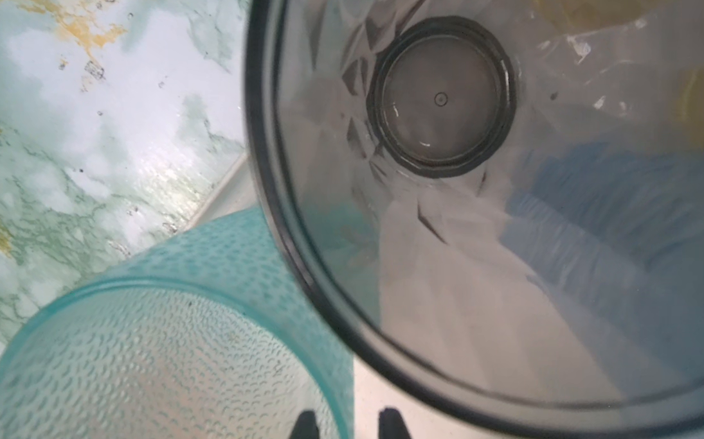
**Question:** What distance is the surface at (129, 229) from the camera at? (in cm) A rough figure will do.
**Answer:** 21 cm.

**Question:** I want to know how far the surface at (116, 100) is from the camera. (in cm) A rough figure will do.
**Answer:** 19 cm.

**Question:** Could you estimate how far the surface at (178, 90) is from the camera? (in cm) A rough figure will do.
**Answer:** 19 cm.

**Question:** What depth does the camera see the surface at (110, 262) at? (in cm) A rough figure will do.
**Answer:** 21 cm.

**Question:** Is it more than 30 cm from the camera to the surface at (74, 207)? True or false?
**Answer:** False.

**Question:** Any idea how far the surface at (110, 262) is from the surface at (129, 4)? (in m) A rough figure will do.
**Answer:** 0.12 m.

